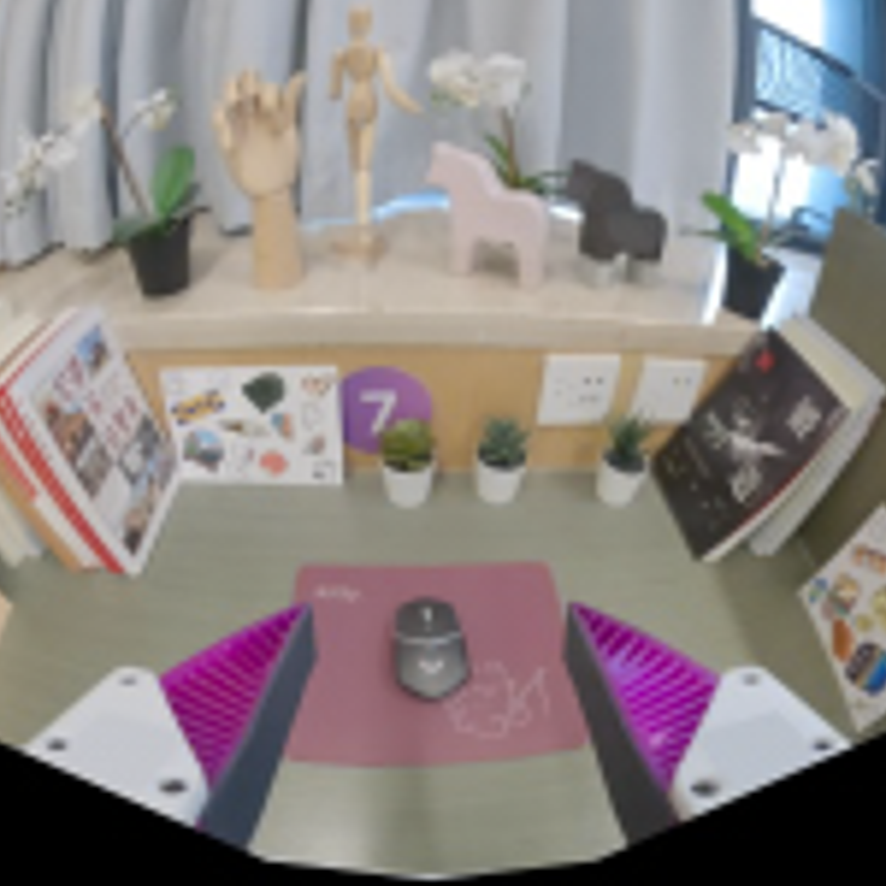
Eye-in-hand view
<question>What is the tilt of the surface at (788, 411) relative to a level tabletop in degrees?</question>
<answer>64</answer>
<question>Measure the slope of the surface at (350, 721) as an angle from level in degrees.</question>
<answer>0</answer>
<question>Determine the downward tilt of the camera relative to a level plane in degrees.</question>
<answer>39</answer>
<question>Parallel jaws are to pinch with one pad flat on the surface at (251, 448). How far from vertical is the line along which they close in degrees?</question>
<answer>81</answer>
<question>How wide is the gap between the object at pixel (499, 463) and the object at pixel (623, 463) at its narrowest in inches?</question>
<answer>3.6</answer>
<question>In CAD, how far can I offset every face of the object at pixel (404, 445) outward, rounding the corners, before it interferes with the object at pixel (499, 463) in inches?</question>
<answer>2.0</answer>
